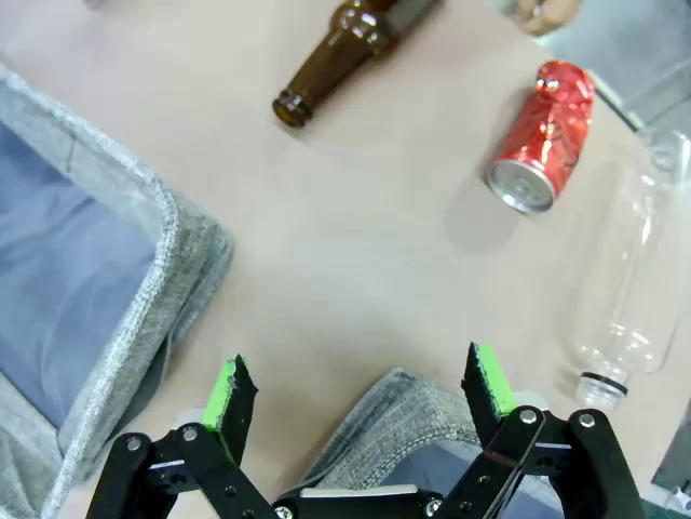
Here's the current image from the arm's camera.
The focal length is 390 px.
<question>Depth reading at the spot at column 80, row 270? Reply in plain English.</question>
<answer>About 22.4 cm.</answer>
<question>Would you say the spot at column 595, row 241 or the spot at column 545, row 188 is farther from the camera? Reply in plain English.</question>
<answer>The spot at column 595, row 241, I'd say.</answer>
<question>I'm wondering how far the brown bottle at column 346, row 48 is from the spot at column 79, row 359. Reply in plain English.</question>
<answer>roughly 27.5 cm</answer>
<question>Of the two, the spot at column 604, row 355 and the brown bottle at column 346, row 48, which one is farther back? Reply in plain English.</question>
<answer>The spot at column 604, row 355 is the more distant one.</answer>
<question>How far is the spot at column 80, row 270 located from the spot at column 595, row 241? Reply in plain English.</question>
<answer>Approximately 39.3 cm.</answer>
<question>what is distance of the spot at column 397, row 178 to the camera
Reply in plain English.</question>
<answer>About 26.4 cm.</answer>
